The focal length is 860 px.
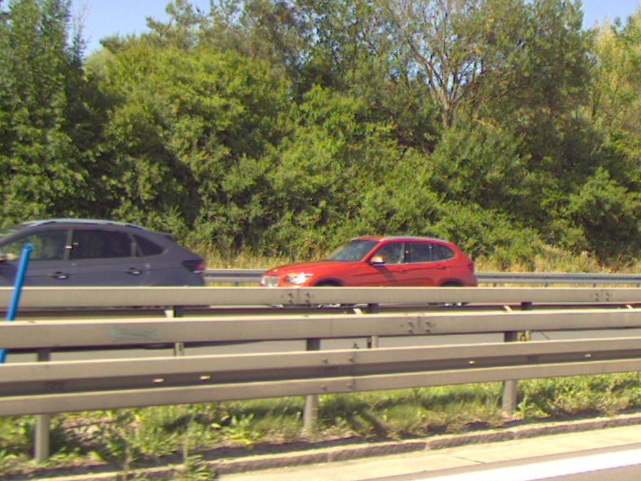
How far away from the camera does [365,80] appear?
103ft

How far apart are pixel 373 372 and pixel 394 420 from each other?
0.55 metres

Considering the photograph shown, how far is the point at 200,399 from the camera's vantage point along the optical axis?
6592 millimetres

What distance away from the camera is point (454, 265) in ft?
55.6

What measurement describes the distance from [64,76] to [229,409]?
65.1ft

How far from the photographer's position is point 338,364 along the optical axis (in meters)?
6.44

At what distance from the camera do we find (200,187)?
1033 inches

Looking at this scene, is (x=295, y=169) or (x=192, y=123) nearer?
(x=192, y=123)

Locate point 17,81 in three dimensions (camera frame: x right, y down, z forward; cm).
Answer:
(-806, -407, 2336)

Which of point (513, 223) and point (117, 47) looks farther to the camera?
point (513, 223)

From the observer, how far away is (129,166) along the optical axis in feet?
81.6

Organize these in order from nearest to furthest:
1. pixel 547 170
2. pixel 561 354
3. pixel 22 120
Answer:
pixel 561 354
pixel 22 120
pixel 547 170

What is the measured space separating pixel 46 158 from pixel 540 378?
1830cm

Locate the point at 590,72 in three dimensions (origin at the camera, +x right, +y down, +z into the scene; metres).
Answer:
(12.57, -7.49, 39.69)

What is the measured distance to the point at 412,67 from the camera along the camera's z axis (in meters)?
33.7

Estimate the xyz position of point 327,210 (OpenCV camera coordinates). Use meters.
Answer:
(0.28, -0.93, 28.18)

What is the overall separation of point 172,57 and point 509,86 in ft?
47.9

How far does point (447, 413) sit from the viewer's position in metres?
7.10

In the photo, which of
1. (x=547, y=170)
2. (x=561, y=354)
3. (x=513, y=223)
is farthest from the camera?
(x=547, y=170)

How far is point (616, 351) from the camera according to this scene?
7827mm

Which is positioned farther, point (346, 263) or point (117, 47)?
point (117, 47)

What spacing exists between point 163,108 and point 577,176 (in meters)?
17.1

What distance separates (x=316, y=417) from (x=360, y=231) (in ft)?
69.6
